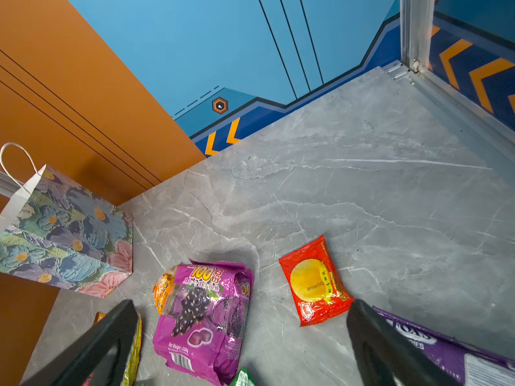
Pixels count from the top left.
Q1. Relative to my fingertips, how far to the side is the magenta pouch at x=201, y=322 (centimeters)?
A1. 6.4 cm left

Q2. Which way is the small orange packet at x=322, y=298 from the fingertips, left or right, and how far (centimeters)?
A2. 11.3 cm right

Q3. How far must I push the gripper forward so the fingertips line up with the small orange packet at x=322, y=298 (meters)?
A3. approx. 0.149 m

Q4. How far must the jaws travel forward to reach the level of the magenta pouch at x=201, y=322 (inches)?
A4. approx. 6.1 in

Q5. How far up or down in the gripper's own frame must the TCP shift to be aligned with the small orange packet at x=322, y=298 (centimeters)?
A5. 17.9 cm down

